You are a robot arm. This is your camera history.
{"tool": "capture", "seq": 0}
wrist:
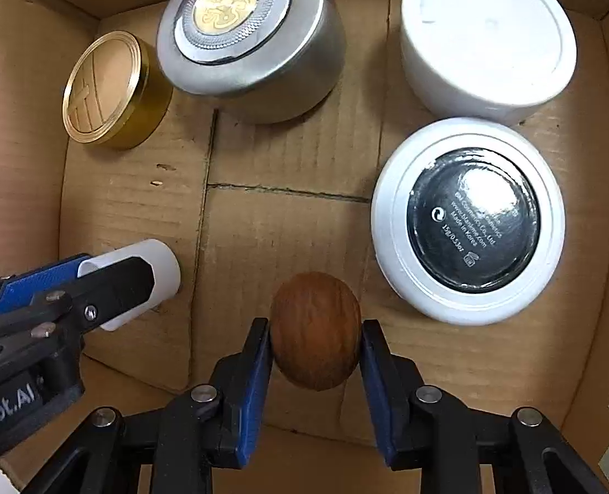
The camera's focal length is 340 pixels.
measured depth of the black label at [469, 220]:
3.8 inches
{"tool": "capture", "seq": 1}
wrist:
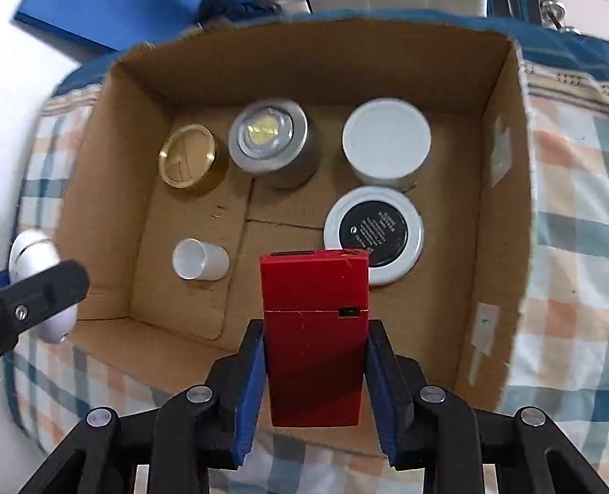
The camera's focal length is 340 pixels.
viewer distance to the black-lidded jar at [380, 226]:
9.3 inches
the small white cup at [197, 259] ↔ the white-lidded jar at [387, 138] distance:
6.7 inches
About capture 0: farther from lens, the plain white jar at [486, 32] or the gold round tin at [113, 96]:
The gold round tin
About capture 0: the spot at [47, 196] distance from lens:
6.8 inches
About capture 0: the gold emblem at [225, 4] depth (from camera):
3.5 inches
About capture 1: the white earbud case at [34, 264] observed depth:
4.5 inches
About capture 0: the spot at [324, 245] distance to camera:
5.6 inches
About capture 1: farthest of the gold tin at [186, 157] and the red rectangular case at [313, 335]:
The gold tin
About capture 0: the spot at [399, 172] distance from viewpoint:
4.0 inches
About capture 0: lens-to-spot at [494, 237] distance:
3.8 inches
